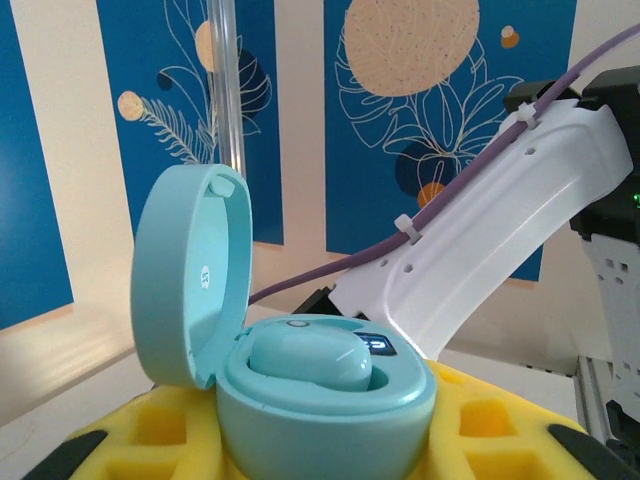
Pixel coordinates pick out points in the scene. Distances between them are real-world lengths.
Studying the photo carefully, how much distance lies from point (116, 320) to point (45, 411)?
175 mm

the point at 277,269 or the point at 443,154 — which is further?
the point at 277,269

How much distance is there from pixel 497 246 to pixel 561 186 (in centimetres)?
4.8

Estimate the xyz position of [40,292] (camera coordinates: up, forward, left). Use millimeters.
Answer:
(-82, 588, 424)

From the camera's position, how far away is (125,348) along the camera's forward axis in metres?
0.73

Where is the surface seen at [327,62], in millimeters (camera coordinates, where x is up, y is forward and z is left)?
(344, 769, -13)

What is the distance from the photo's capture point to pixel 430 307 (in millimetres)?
200

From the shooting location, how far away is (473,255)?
20.4 centimetres

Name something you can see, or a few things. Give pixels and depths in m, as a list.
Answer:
- open light-blue pebble-shaped plastic case (200, 290): 0.078 m

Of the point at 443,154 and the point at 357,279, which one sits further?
the point at 443,154

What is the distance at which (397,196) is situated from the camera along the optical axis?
766 millimetres

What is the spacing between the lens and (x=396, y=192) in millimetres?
765

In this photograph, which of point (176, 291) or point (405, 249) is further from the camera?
point (405, 249)

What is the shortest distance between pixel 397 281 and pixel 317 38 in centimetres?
70.0

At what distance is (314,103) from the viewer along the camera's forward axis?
0.80 m

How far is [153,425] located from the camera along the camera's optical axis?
0.07 metres

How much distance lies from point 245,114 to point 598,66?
659 mm

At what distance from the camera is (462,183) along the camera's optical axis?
0.23 m
